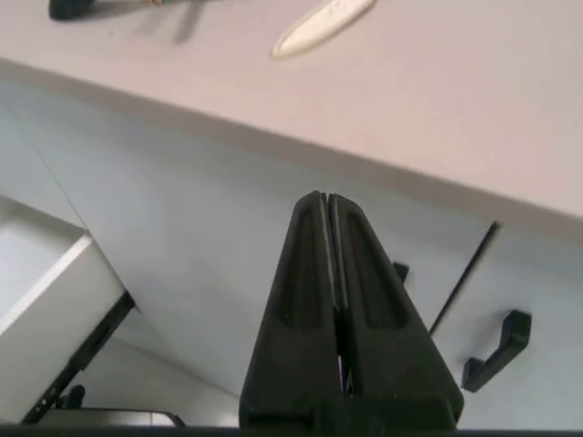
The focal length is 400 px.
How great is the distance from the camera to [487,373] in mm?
285

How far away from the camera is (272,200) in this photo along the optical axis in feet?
0.904

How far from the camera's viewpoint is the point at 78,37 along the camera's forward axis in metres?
0.293

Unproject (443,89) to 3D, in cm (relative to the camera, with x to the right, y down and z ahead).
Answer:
(10.3, -8.7, 26.5)

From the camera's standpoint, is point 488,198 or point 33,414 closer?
point 488,198

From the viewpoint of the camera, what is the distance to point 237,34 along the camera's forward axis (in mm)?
300

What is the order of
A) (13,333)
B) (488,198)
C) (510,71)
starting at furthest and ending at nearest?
(13,333)
(510,71)
(488,198)

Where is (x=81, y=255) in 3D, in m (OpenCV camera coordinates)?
(-0.261, 0.046, 0.496)

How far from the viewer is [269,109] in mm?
243

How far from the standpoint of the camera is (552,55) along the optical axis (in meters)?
0.295

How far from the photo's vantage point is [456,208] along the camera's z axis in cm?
22.0

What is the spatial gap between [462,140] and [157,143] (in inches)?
7.84

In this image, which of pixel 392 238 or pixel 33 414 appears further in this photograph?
pixel 33 414

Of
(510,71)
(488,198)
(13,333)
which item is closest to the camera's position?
(488,198)

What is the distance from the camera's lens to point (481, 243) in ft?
0.749

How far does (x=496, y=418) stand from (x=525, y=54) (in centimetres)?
33.8

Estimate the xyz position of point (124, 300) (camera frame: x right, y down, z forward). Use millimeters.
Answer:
(-250, 123, 596)

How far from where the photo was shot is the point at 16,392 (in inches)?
19.49

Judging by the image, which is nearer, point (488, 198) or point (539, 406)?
point (488, 198)

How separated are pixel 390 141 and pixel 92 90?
195mm

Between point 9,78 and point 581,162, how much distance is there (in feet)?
1.258

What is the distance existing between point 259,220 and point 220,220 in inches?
1.47

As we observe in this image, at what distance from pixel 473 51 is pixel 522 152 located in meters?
0.111
